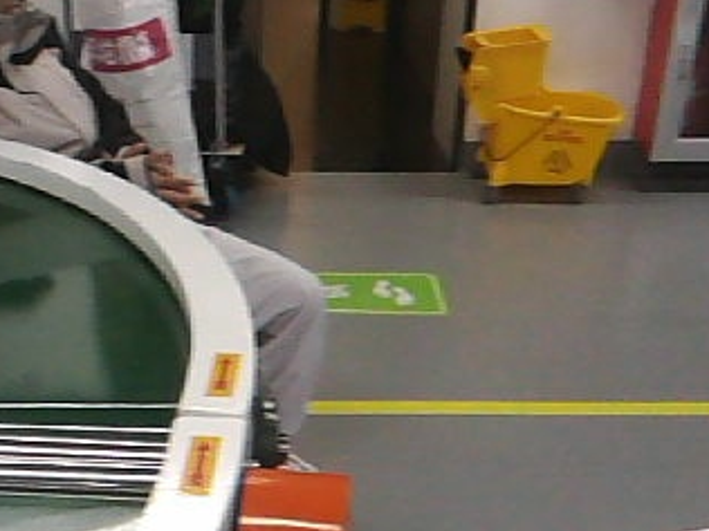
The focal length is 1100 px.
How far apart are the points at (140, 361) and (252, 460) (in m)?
0.27
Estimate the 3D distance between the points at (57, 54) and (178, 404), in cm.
108.8
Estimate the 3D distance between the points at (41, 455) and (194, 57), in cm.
239.7
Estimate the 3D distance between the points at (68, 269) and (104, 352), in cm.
22.1
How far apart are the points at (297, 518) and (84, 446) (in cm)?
23.2
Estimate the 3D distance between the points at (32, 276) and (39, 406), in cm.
30.6
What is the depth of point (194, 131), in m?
3.24
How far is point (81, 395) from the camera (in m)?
1.04
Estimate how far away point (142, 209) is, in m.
1.40
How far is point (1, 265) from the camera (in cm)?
132.1
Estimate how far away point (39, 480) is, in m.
0.92
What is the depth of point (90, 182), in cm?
150.4
